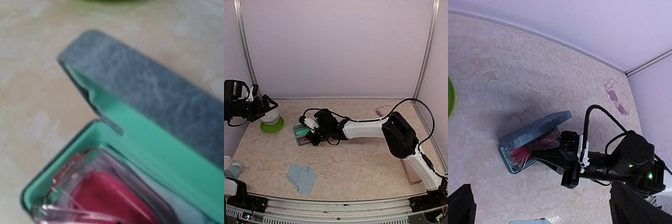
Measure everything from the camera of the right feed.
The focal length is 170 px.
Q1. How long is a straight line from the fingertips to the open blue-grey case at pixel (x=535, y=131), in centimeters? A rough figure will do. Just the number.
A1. 20

